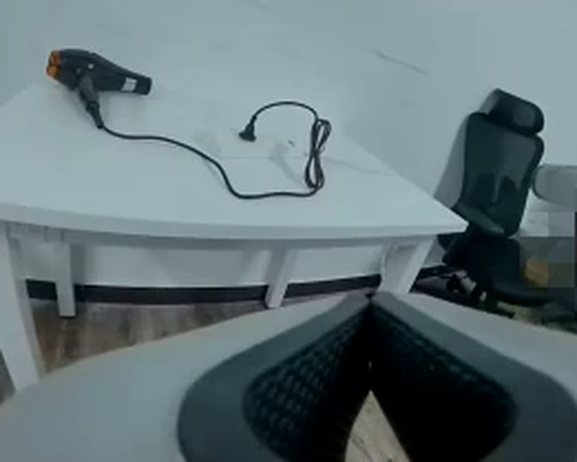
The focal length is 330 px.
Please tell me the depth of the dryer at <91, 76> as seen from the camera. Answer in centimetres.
65.4
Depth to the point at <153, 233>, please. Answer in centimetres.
43.5
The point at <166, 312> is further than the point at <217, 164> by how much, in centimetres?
71.0
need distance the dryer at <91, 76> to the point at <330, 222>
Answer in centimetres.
59.4
